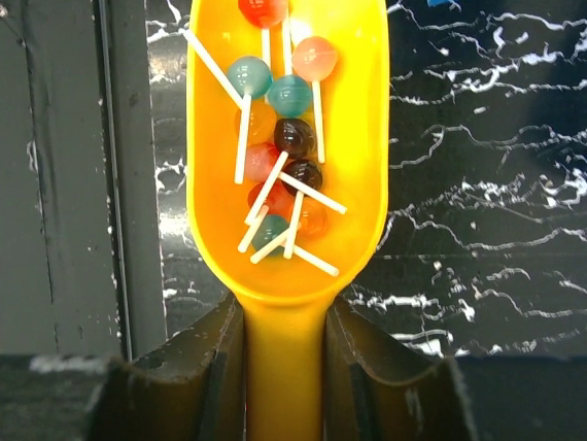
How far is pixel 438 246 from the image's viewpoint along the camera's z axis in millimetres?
373

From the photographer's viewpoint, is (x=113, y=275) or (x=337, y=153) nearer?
(x=337, y=153)

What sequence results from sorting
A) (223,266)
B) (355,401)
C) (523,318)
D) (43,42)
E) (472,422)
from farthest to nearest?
1. (523,318)
2. (43,42)
3. (223,266)
4. (355,401)
5. (472,422)

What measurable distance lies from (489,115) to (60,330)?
0.443 m

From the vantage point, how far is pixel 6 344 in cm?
37.4

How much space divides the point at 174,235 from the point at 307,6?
275 millimetres

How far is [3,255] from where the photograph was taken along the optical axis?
365 millimetres

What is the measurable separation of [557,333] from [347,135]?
37.2 cm

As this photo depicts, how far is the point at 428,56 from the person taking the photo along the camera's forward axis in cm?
35.5

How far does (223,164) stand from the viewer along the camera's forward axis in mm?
128

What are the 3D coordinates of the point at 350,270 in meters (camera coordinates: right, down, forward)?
(0.016, 0.014, 0.111)

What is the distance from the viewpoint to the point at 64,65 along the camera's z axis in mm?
350

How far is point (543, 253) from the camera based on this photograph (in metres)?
0.375

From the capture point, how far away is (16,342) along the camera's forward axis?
0.374 metres

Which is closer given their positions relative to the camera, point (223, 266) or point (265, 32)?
point (223, 266)

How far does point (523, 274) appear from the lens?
0.377 metres

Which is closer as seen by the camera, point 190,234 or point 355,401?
point 355,401

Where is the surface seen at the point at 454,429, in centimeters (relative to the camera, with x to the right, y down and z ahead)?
(1.4, 1.8, 3.5)

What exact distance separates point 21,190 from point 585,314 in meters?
0.539

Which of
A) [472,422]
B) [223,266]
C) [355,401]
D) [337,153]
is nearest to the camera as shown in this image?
[472,422]

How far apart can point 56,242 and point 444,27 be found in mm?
396

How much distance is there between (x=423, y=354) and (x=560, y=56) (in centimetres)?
29.5

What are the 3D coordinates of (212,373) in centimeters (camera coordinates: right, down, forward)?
(-1.6, 2.9, 7.6)
